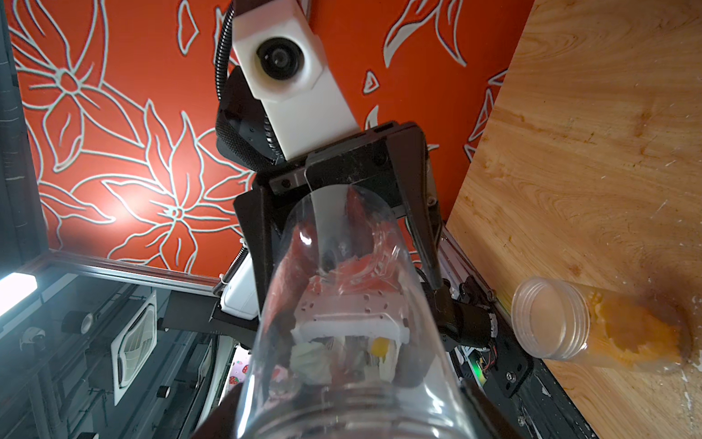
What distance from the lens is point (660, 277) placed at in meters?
0.28

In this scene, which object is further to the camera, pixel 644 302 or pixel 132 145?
pixel 132 145

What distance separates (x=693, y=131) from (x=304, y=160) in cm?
36.4

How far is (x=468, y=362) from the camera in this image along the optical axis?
1.761 ft

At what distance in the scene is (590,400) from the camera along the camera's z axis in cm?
32.1

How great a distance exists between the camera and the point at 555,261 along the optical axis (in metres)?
0.40

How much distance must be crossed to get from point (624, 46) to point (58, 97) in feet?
3.09

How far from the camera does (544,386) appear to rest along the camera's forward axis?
0.38m

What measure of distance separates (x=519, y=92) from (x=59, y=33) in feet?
2.78

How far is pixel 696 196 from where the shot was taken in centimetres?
26.7

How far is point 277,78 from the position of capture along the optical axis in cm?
16.2

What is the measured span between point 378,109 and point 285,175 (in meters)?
0.53

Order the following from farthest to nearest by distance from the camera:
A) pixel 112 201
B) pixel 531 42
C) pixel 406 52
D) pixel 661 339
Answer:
pixel 112 201 > pixel 406 52 > pixel 531 42 > pixel 661 339

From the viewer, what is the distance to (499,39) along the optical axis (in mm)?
622

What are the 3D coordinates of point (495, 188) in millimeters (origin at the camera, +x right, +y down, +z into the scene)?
(271, -54, 565)

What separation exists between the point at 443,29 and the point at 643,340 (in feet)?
1.90

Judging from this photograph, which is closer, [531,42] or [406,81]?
[531,42]

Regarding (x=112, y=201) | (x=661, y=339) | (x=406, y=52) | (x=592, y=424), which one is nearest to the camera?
(x=661, y=339)

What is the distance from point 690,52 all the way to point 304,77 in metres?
0.39

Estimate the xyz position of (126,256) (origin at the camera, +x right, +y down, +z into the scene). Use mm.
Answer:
(-554, 85, 757)

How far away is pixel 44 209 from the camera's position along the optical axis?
0.70 metres

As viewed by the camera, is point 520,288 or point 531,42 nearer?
point 520,288

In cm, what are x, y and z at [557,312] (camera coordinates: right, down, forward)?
(16.7, 7.0, 24.0)
